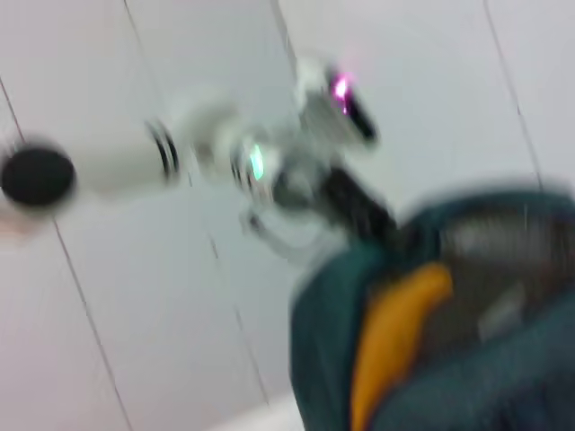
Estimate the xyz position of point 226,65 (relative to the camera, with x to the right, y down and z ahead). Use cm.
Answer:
(-18.4, -42.3, 151.1)

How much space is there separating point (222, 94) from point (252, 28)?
0.667 feet

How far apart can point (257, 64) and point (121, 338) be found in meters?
0.839

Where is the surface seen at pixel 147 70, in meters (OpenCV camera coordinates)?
(-0.395, -0.401, 1.486)

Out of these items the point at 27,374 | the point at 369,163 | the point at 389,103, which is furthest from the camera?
the point at 27,374

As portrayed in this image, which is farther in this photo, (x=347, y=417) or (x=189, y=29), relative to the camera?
(x=189, y=29)

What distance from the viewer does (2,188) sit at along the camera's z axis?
465 mm

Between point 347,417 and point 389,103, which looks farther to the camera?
point 389,103

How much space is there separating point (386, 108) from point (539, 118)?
1.281 ft

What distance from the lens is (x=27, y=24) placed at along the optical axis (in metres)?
1.446

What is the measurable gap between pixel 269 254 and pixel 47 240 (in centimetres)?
59.3

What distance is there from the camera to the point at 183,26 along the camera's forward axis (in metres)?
1.496

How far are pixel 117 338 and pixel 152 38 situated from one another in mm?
817

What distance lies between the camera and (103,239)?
147.3 centimetres

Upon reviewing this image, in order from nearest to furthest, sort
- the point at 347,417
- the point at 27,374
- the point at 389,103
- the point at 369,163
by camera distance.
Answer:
the point at 347,417
the point at 389,103
the point at 369,163
the point at 27,374

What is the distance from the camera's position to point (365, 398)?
0.291 m

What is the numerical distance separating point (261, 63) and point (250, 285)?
2.049ft

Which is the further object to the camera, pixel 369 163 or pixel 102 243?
pixel 102 243

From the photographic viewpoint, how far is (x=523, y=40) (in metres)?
0.664

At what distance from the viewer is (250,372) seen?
1.520 m

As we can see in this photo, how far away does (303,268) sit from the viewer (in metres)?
1.544

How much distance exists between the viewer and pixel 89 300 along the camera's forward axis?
1466mm

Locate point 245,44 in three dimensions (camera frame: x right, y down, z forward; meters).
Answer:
(-0.132, -0.482, 1.516)
